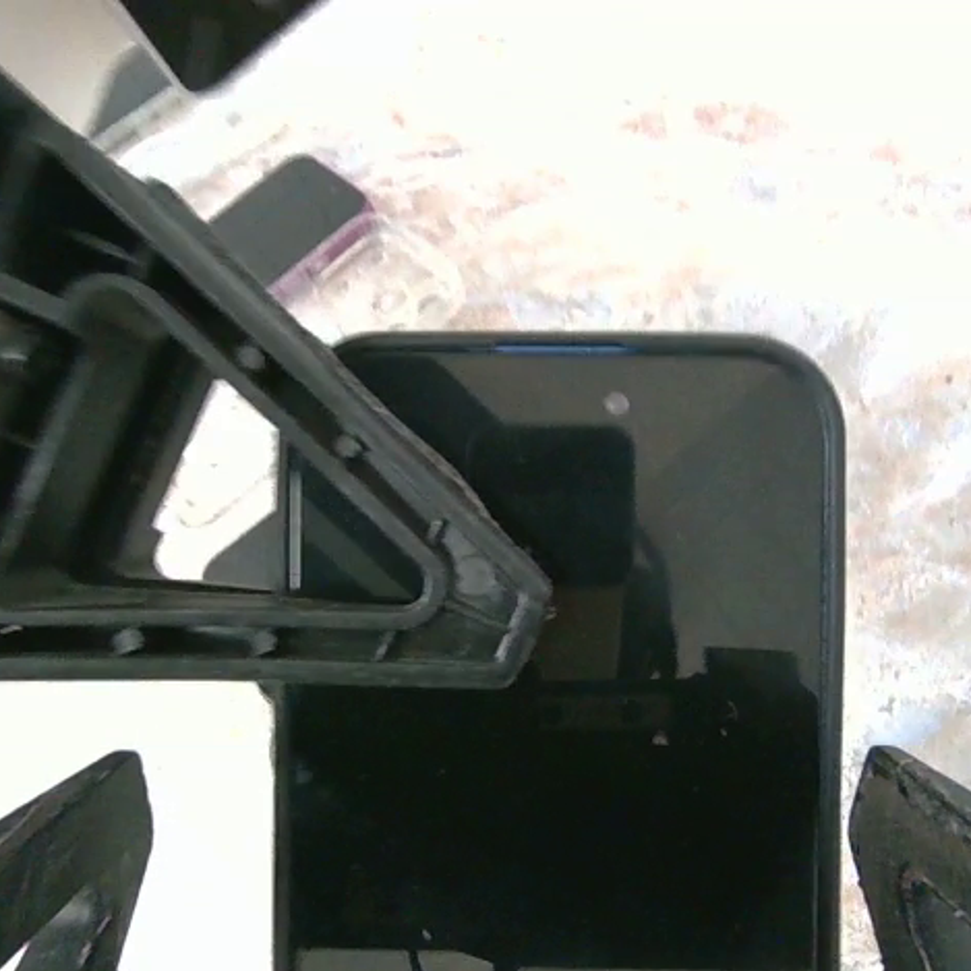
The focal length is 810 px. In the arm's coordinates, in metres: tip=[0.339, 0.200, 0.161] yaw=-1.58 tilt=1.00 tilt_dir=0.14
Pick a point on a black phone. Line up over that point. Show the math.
Black phone: pixel (562, 686)
Spot straight below the gripper: (538, 822)
Gap right in the picture ≈ 0.006 m
Gap up in the picture ≈ 0.016 m
Picture right, in the arm's axes = (cos(yaw), sin(yaw)) = (cos(-1.58), sin(-1.58)) = (-0.009, -1.000)
Picture up, in the arm's axes = (-sin(yaw), cos(yaw)) = (1.000, -0.009)
Move = gap right · picture right + gap up · picture up = 0.006 · (-0.009, -1.000) + 0.016 · (1.000, -0.009) = (0.016, -0.006) m
Target = tip + move = (0.339, 0.200) + (0.016, -0.006) = (0.355, 0.194) m
Length of the move = √(0.016² + (-0.006)²) = 0.017 m
Lined up before moving (within 0.02 m)? 0.017 < 0.02, so yes
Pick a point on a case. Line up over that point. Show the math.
Case: pixel (303, 218)
Spot straight below the gripper: (538, 822)
Gap right in the picture ≈ -0.125 m
Gap up in the picture ≈ 0.285 m
Picture right, in the arm's axes = (cos(yaw), sin(yaw)) = (cos(-1.58), sin(-1.58)) = (-0.009, -1.000)
Picture up, in the arm's axes = (-sin(yaw), cos(yaw)) = (1.000, -0.009)
Move = gap right · picture right + gap up · picture up = -0.125 · (-0.009, -1.000) + 0.285 · (1.000, -0.009) = (0.286, 0.122) m
Target = tip + move = (0.339, 0.200) + (0.286, 0.122) = (0.625, 0.322) m
Length of the move = √(0.286² + 0.122²) = 0.311 m
Lined up before moving (within 0.02 m)? 0.311 ≥ 0.02, so no
